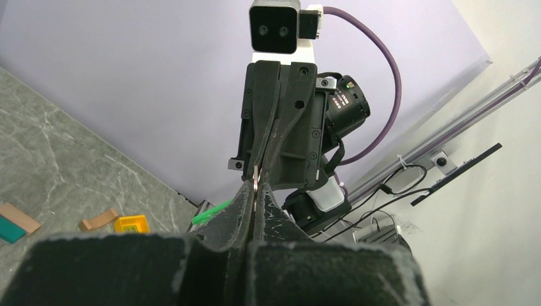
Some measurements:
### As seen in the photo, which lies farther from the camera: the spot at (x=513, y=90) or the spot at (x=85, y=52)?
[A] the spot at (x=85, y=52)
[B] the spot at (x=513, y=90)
A

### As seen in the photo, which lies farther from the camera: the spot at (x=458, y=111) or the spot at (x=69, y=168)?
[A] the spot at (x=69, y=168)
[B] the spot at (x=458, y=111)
B

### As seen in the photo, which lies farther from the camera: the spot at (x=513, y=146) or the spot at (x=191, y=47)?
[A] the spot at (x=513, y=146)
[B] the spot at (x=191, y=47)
A

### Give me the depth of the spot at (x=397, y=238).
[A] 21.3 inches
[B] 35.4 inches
B

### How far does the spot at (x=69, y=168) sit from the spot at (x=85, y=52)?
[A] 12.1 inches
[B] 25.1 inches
A

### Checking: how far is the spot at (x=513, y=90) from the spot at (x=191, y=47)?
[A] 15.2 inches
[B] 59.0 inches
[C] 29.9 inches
C

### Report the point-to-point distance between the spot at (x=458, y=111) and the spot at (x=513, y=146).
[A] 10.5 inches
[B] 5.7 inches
A

